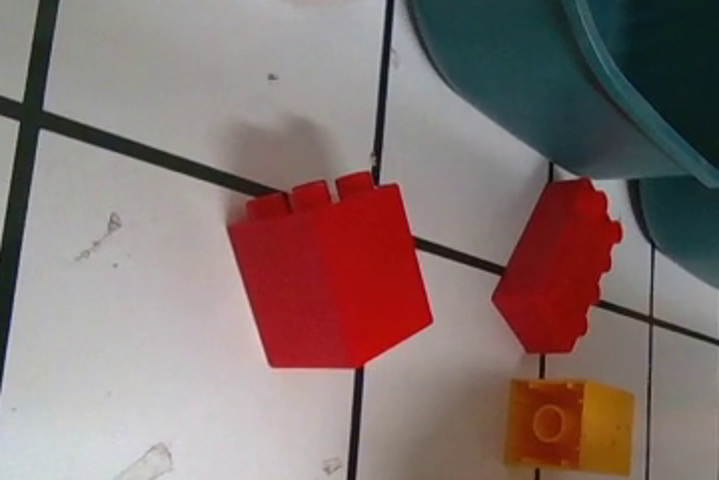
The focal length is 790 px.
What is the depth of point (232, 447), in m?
0.20
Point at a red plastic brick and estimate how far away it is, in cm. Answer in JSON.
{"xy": [330, 271], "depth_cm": 18.1}
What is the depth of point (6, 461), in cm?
15.3
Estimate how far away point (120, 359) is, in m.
0.17
